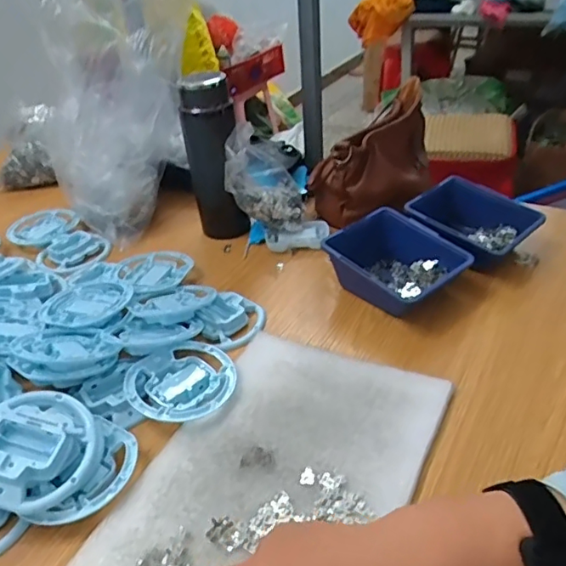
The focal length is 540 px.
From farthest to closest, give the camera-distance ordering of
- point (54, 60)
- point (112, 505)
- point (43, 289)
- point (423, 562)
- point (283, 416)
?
point (54, 60)
point (43, 289)
point (283, 416)
point (112, 505)
point (423, 562)

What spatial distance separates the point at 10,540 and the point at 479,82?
6.637ft

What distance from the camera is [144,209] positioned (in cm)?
80.5

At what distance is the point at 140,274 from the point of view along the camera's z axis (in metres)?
0.70

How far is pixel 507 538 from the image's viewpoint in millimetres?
284

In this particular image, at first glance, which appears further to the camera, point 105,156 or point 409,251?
point 105,156

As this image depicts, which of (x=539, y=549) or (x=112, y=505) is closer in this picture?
(x=539, y=549)

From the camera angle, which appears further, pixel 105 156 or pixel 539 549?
pixel 105 156

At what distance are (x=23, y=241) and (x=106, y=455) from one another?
45.2 centimetres

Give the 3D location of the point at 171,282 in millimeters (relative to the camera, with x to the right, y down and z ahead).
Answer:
(-141, -1, 676)

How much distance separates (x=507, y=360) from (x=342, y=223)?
30.9cm

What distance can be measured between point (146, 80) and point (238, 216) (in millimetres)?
235

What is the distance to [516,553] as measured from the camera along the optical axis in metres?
0.28

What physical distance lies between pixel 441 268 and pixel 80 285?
441mm

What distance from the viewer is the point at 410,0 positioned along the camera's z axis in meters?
1.75

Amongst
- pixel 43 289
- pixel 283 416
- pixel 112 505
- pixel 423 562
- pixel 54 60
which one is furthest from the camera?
pixel 54 60

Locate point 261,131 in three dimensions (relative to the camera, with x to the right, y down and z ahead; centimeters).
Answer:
(-10.0, -69.7, 246.8)

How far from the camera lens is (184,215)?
833 millimetres

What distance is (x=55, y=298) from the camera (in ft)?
2.10

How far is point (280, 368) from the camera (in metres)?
0.55

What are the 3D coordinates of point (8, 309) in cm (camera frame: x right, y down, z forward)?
(-31.5, 3.1, 61.8)

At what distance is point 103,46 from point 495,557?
2.404ft

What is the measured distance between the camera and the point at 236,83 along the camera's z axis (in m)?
2.20
